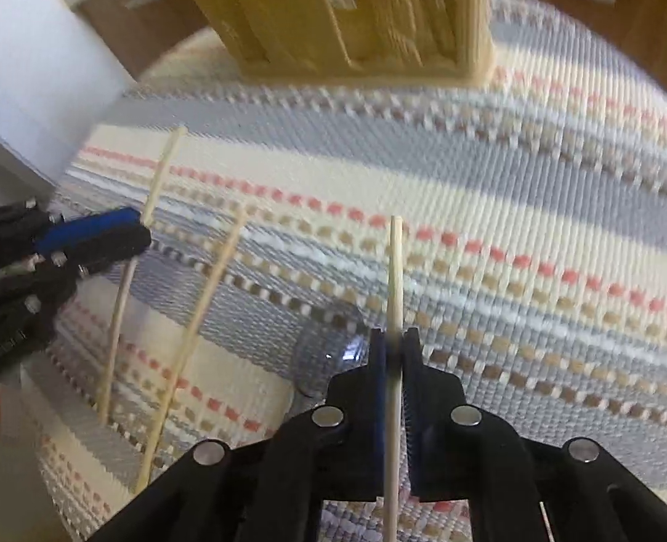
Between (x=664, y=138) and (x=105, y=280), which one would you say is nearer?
(x=664, y=138)

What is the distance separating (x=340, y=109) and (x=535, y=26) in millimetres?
170

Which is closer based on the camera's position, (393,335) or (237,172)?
(393,335)

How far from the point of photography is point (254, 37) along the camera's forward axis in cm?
22.4

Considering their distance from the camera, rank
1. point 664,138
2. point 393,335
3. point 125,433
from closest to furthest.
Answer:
point 393,335 → point 664,138 → point 125,433

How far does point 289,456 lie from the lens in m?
0.069

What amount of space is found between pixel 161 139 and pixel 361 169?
18.9 centimetres

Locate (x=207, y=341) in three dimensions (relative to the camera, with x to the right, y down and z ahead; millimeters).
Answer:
(-74, 41, 210)

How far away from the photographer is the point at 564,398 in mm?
144

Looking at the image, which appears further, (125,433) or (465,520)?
(125,433)

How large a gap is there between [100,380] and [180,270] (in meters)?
0.106

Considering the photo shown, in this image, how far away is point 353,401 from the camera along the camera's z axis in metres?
0.086

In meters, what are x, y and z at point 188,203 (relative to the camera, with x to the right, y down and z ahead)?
(-0.103, -0.045, 0.249)

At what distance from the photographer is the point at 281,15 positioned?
19.5 cm

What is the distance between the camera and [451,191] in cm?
19.3

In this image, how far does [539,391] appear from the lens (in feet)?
0.489

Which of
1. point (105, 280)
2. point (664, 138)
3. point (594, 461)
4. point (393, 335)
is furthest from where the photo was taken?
point (105, 280)

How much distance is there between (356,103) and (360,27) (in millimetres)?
54

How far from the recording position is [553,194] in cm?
17.5

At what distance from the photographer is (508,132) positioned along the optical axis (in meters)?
0.193

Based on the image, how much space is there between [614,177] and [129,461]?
34.7 cm

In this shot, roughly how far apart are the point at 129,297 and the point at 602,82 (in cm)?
36.1

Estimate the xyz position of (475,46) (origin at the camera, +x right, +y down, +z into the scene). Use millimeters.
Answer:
(78, -131, 180)
